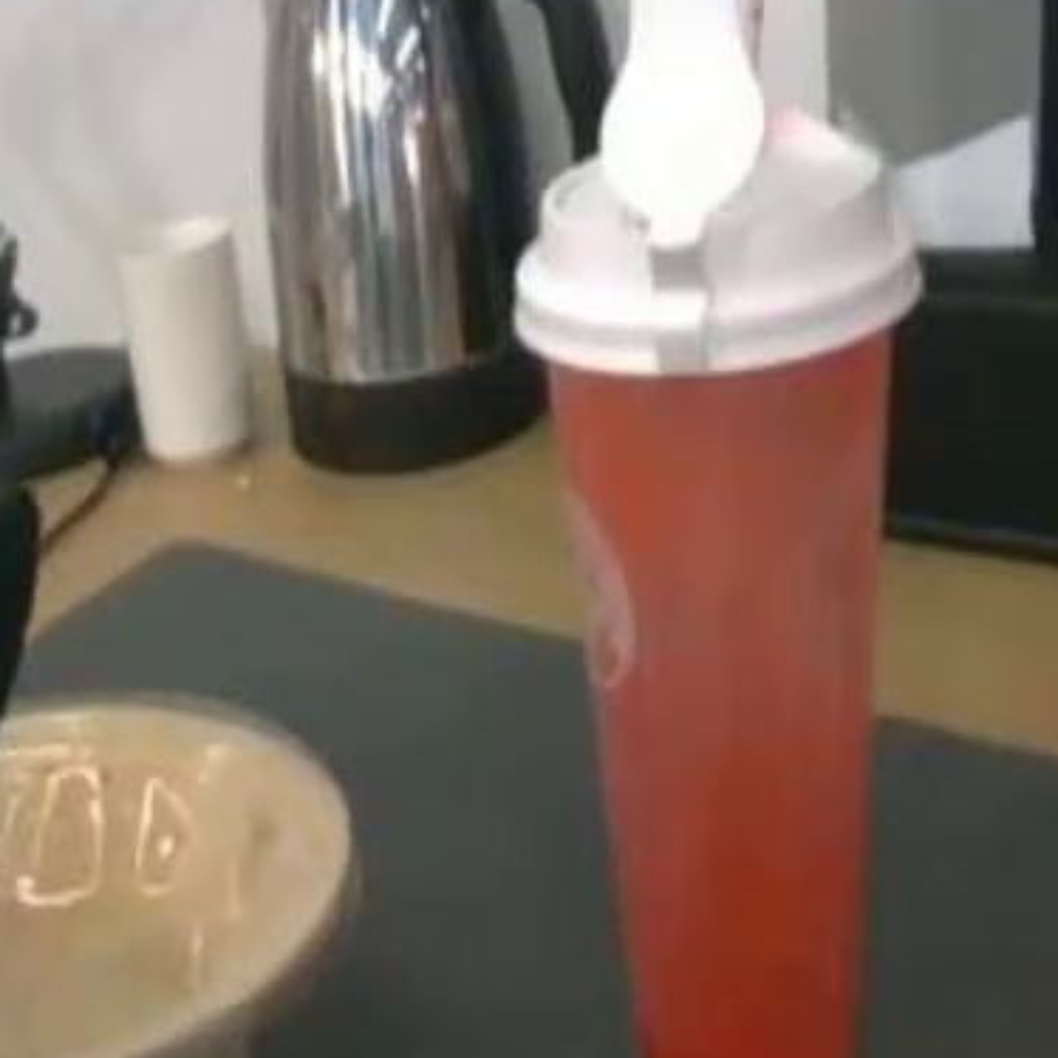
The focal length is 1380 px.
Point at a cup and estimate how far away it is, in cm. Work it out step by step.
Pixel: (176, 278)
Edges: (129, 350), (244, 332)
Size in the image = √((244 - 129)² + (350 - 332)²) = 116 px
Actual size ≈ 6.6 cm
Distance = focal length · actual size / size in the image = 1380 · 6.6 / 116 = 78.5 cm
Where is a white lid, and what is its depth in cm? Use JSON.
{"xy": [734, 241], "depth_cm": 26.5}
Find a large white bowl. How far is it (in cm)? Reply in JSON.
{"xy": [148, 878], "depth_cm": 41.2}
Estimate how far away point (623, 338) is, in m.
0.27
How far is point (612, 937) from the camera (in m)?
0.43
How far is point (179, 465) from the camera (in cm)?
80.9
